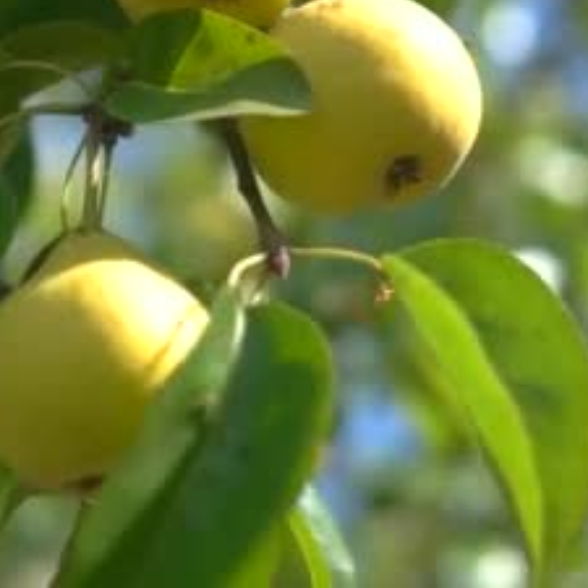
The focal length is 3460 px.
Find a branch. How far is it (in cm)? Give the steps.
Pixel: (257, 202)
Opposite edges: (226, 121), (286, 275)
Size in pixels = sqrt((286 - 226)^2 + (275 - 121)^2) = 165 px
Actual size: about 3.4 cm
Distance from the camera = focal length * actual size / size in pixels = 3460 * 3.4 / 165 = 71.3 cm
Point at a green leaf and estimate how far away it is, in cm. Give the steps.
Pixel: (510, 380)
Opposite edges: (445, 241), (578, 531)
Size in pixels = sqrt((578 - 445)^2 + (531 - 241)^2) = 319 px
Actual size: about 6.5 cm
Distance from the camera = focal length * actual size / size in pixels = 3460 * 6.5 / 319 = 70.5 cm
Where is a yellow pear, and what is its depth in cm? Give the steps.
Pixel: (79, 359)
Opposite edges: (11, 469), (142, 257)
Size in pixels = sqrt((142 - 11)^2 + (469 - 257)^2) = 249 px
Actual size: about 4.8 cm
Distance from the camera = focal length * actual size / size in pixels = 3460 * 4.8 / 249 = 66.7 cm
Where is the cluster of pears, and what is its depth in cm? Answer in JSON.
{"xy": [322, 158], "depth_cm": 71.2}
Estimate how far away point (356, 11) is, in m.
0.72
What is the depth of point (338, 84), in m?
0.71
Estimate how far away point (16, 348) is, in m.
0.67
